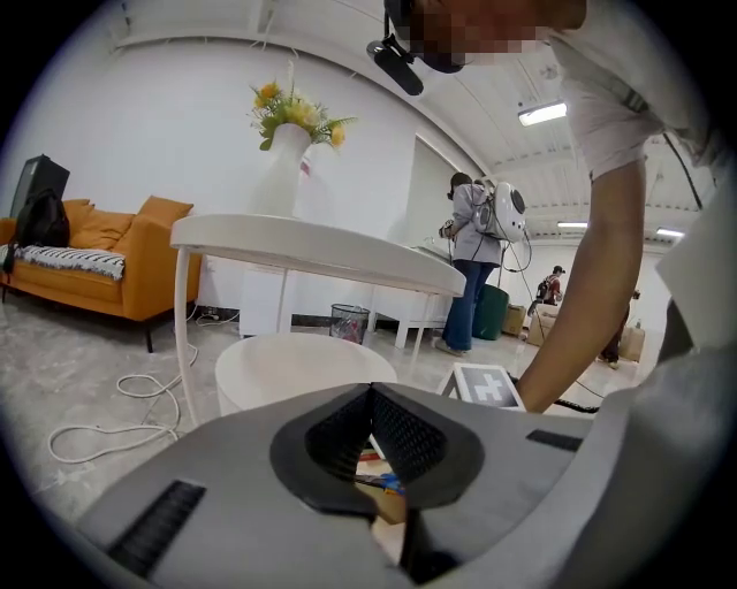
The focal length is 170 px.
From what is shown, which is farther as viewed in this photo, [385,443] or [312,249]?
[312,249]

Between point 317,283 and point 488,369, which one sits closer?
point 488,369

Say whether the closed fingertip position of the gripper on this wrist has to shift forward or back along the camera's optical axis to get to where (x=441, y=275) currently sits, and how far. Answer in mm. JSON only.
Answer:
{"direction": "forward", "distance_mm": 52}

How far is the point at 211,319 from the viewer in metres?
1.00

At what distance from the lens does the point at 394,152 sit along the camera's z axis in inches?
62.97

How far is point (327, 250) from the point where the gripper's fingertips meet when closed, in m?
0.09

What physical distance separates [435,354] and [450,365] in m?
0.18

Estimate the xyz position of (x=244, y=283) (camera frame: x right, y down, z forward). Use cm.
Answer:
(-69.4, -6.3, 84.6)

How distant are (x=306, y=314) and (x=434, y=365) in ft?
3.42

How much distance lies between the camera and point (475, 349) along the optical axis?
152.8 centimetres

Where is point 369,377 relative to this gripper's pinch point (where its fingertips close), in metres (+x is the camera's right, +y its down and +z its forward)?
(-0.009, 0.150, 0.290)

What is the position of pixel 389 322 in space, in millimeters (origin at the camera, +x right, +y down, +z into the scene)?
(216, 297, 1821)

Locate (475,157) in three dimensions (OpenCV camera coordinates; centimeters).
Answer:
(167.5, -219.7, 207.3)

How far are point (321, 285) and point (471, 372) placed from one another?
4.455ft

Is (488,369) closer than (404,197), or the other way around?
(488,369)

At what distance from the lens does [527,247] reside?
12.532ft

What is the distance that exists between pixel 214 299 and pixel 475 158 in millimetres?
3741

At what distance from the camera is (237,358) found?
34.0 cm

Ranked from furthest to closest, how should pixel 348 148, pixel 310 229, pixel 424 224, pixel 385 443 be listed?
pixel 424 224 > pixel 348 148 > pixel 310 229 > pixel 385 443

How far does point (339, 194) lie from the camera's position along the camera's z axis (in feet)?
4.51

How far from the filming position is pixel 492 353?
4.744ft

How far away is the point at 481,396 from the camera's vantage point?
13.3 centimetres

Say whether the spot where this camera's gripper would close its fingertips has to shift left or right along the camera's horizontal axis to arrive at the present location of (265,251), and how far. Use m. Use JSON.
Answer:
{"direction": "left", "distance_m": 0.080}

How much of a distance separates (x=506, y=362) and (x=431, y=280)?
5.439ft

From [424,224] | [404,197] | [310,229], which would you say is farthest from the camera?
[424,224]

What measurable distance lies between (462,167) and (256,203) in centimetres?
330.0

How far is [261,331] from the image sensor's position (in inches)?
36.83
